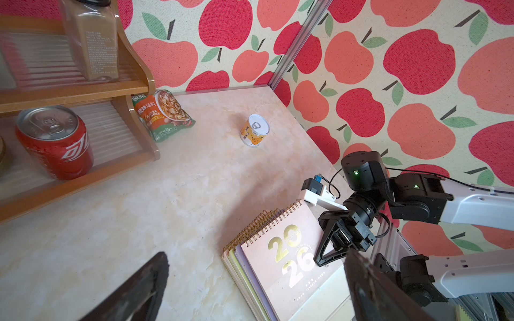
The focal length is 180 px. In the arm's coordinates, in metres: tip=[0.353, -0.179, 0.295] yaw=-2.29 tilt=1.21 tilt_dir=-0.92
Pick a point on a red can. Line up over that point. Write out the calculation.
Red can: pixel (56, 141)
Going straight down, the gripper lands at: (172, 296)
Error right in the image: about -0.194 m
Error up in the image: about 0.138 m
Image right, in the arm's axes = (cos(yaw), sin(yaw)) = (cos(-2.29), sin(-2.29)) = (-0.659, -0.752)
Image up, in the arm's axes = (-sin(yaw), cos(yaw)) = (0.752, -0.659)
Move = error right * image right + error up * image up = -0.194 * (-0.659, -0.752) + 0.138 * (0.752, -0.659) = (0.232, 0.055) m
Target = tip + move = (0.353, -0.179) + (0.232, 0.055) = (0.585, -0.124) m
Length of the move = sqrt(0.232^2 + 0.055^2) = 0.238 m
Lined up before moving (within 0.02 m)? 0.238 >= 0.02, so no
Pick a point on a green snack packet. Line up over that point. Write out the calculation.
Green snack packet: pixel (164, 114)
Going straight down, the gripper lands at: (172, 296)
Error right in the image: about -0.113 m
Error up in the image: about 0.331 m
Image right, in the arm's axes = (cos(yaw), sin(yaw)) = (cos(-2.29), sin(-2.29)) = (-0.659, -0.752)
Image up, in the arm's axes = (-sin(yaw), cos(yaw)) = (0.752, -0.659)
Move = error right * image right + error up * image up = -0.113 * (-0.659, -0.752) + 0.331 * (0.752, -0.659) = (0.323, -0.133) m
Target = tip + move = (0.353, -0.179) + (0.323, -0.133) = (0.676, -0.312) m
Length of the move = sqrt(0.323^2 + (-0.133)^2) = 0.349 m
Lined up before moving (within 0.02 m)? 0.349 >= 0.02, so no
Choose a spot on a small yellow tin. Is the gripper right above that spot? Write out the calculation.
Small yellow tin: pixel (255, 133)
Going straight down, the gripper lands at: (172, 296)
Error right in the image: about 0.123 m
Error up in the image: about 0.359 m
Image right, in the arm's axes = (cos(yaw), sin(yaw)) = (cos(-2.29), sin(-2.29)) = (-0.659, -0.752)
Image up, in the arm's axes = (-sin(yaw), cos(yaw)) = (0.752, -0.659)
Move = error right * image right + error up * image up = 0.123 * (-0.659, -0.752) + 0.359 * (0.752, -0.659) = (0.189, -0.329) m
Target = tip + move = (0.353, -0.179) + (0.189, -0.329) = (0.542, -0.508) m
Length of the move = sqrt(0.189^2 + (-0.329)^2) = 0.379 m
Lined up (within 0.02 m)? 0.379 >= 0.02, so no
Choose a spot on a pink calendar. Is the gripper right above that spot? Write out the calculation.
Pink calendar: pixel (294, 281)
Going straight down, the gripper lands at: (172, 296)
Error right in the image: about 0.184 m
Error up in the image: about 0.021 m
Image right, in the arm's axes = (cos(yaw), sin(yaw)) = (cos(-2.29), sin(-2.29)) = (-0.659, -0.752)
Image up, in the arm's axes = (-sin(yaw), cos(yaw)) = (0.752, -0.659)
Move = error right * image right + error up * image up = 0.184 * (-0.659, -0.752) + 0.021 * (0.752, -0.659) = (-0.105, -0.152) m
Target = tip + move = (0.353, -0.179) + (-0.105, -0.152) = (0.248, -0.331) m
Length of the move = sqrt((-0.105)^2 + (-0.152)^2) = 0.185 m
Lined up (within 0.02 m)? 0.185 >= 0.02, so no
